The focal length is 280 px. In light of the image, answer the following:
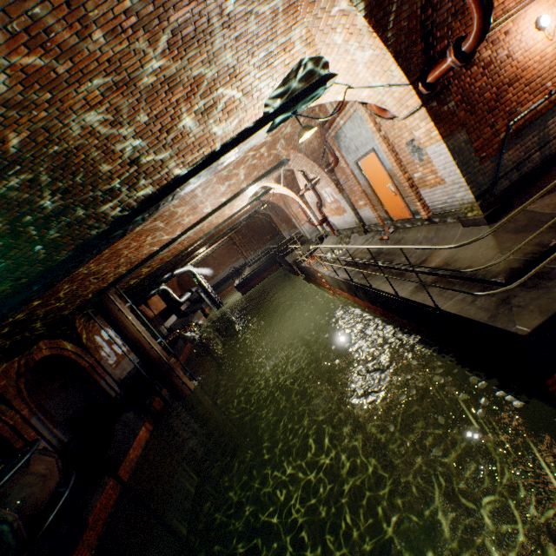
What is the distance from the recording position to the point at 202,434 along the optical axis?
14945mm

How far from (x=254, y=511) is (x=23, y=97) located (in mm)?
12694

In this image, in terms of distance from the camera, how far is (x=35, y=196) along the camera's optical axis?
332 cm

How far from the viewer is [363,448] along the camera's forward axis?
9.62 m

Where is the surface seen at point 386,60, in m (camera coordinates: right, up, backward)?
(1.75, 3.52, -4.49)

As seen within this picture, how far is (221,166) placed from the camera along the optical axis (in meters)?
5.36

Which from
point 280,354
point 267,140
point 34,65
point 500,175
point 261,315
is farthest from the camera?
point 261,315

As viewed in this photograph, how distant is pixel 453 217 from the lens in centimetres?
629

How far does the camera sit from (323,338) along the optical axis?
1781 cm

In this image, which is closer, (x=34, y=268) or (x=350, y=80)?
(x=34, y=268)

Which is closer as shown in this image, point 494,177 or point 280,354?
point 494,177

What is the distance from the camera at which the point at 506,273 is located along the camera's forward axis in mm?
4320

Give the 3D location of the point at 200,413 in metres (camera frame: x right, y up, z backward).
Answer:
(-3.57, -6.25, -12.77)

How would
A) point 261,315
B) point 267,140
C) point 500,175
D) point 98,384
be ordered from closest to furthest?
1. point 500,175
2. point 267,140
3. point 98,384
4. point 261,315

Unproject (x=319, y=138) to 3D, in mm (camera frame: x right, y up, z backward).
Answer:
(1383, 4675, -9320)

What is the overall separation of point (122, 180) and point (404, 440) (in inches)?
400

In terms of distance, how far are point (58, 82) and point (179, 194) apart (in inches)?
116

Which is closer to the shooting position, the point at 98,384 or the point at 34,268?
the point at 34,268

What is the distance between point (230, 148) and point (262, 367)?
18.1 m

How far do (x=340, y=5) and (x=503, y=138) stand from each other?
419cm

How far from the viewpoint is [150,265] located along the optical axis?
44.7ft

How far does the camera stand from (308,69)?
15.1 feet

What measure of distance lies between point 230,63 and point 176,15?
1159mm
